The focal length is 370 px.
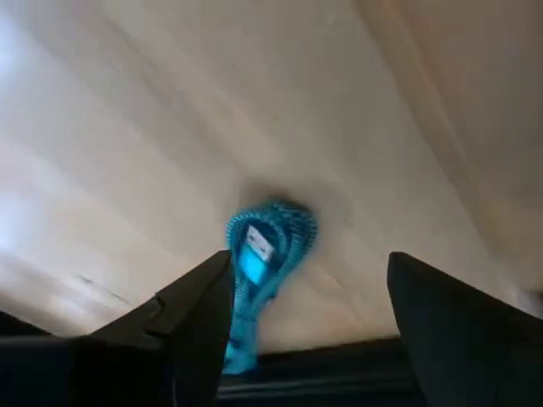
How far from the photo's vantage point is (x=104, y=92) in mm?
116

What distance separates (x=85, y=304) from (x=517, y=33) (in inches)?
10.44

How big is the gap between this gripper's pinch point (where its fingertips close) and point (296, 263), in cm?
5.7

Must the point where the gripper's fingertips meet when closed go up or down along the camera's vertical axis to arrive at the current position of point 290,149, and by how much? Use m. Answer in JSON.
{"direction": "up", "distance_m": 0.037}

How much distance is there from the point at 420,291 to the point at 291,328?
0.143 meters

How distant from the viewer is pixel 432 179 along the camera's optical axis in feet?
0.382

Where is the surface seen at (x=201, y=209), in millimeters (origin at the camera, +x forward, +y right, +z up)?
(150, -28, -3)

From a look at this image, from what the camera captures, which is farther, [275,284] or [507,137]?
[275,284]

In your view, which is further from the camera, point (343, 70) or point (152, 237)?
point (152, 237)

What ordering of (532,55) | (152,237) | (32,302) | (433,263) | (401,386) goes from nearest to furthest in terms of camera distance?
(532,55), (433,263), (152,237), (401,386), (32,302)

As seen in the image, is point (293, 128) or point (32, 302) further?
point (32, 302)

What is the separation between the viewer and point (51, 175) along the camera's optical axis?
15.2cm

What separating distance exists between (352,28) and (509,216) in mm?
85

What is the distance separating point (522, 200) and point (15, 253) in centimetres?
24.5

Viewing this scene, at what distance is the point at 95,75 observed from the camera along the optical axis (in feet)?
0.367

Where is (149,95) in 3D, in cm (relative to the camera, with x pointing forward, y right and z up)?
(11.4, -3.7, 3.3)

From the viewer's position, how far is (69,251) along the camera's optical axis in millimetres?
196

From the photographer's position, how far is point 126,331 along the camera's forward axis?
61 millimetres

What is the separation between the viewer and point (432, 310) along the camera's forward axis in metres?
0.079

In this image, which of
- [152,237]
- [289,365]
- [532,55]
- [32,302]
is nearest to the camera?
[532,55]

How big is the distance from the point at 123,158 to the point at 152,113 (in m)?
0.027

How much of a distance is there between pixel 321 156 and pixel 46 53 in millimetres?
87

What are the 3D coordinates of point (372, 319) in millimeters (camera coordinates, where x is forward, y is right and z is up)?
(190, 54, -61)

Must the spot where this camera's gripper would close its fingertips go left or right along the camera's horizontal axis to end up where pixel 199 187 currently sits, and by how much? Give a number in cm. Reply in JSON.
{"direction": "left", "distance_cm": 4.2}

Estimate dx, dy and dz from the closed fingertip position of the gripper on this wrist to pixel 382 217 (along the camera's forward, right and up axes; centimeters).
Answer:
(2.5, 2.6, 1.5)

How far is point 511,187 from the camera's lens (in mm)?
113

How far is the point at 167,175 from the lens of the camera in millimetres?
139
